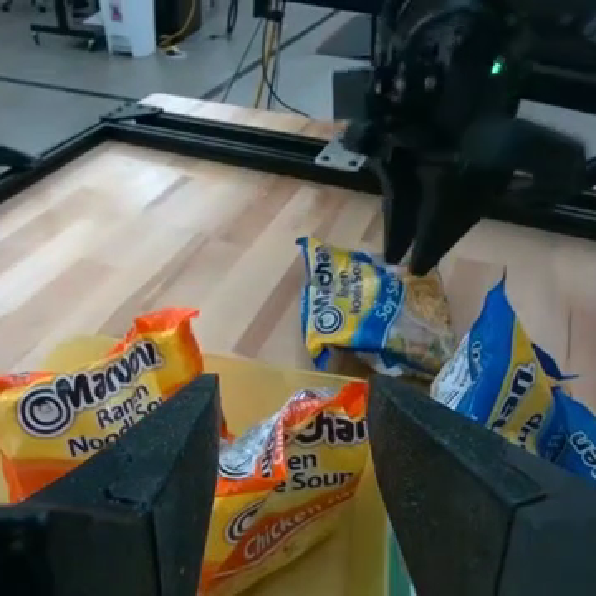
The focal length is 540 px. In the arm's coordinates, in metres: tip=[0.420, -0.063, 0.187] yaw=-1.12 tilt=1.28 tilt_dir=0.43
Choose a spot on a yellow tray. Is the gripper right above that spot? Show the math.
Yellow tray: pixel (343, 568)
Spot straight below the gripper: below the picture
Gap right in the picture: about 0.048 m
Gap up in the picture: about 0.058 m
Picture right, in the arm's axes = (cos(yaw), sin(yaw)) = (cos(-1.12), sin(-1.12)) = (0.436, -0.900)
Picture up, in the arm's axes = (-sin(yaw), cos(yaw)) = (0.900, 0.436)
Move = gap right * picture right + gap up * picture up = 0.048 * (0.436, -0.900) + 0.058 * (0.900, 0.436) = (0.073, -0.018) m
Goal = tip + move = (0.420, -0.063) + (0.073, -0.018) = (0.493, -0.081) m
Length of the move = sqrt(0.073^2 + (-0.018)^2) = 0.075 m
Lined up (within 0.02 m)? 0.075 >= 0.02, so no
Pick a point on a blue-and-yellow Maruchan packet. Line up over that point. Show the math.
Blue-and-yellow Maruchan packet: pixel (371, 307)
Spot straight below the gripper: below the picture
Gap right in the picture: about 0.084 m
Gap up in the picture: about 0.219 m
Picture right, in the arm's axes = (cos(yaw), sin(yaw)) = (cos(-1.12), sin(-1.12)) = (0.436, -0.900)
Picture up, in the arm's axes = (-sin(yaw), cos(yaw)) = (0.900, 0.436)
Move = gap right * picture right + gap up * picture up = 0.084 * (0.436, -0.900) + 0.219 * (0.900, 0.436) = (0.234, 0.020) m
Goal = tip + move = (0.420, -0.063) + (0.234, 0.020) = (0.654, -0.043) m
Length of the move = sqrt(0.234^2 + 0.020^2) = 0.235 m
Already lined up (within 0.02 m)? 0.235 >= 0.02, so no
